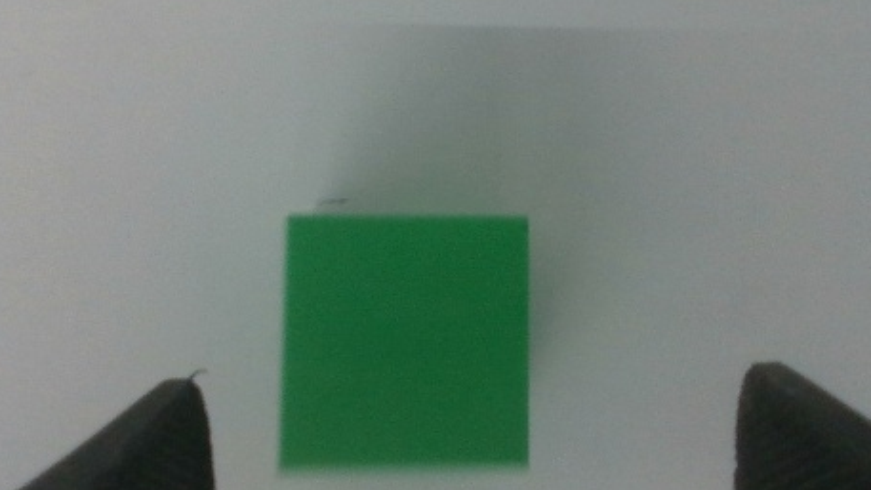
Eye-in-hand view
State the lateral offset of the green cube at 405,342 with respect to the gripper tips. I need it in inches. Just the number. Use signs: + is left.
+0.5
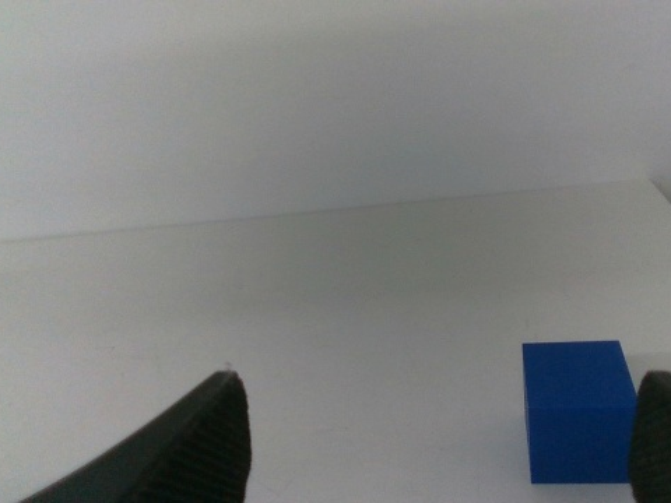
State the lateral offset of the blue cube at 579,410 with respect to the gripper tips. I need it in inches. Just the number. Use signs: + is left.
-2.8
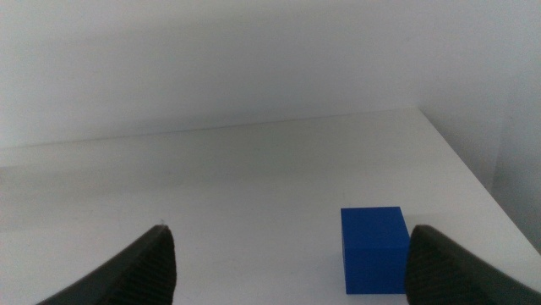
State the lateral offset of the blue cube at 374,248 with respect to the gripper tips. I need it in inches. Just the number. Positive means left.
-2.8
